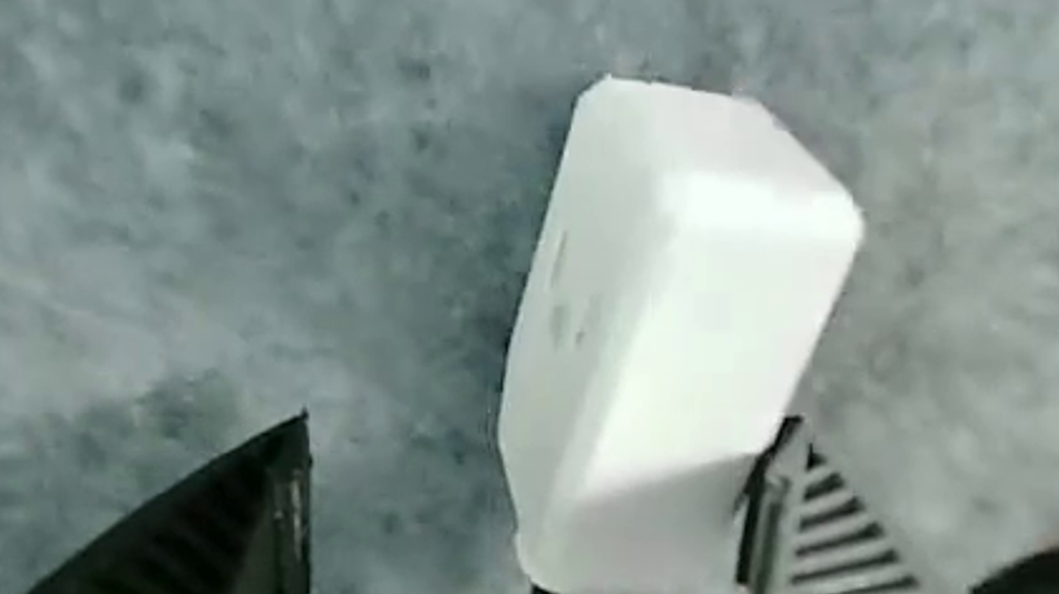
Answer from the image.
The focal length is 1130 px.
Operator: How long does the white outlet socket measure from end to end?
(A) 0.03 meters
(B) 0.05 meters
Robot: B
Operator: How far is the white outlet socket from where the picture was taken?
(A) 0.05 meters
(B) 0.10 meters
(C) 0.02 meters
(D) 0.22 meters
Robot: B
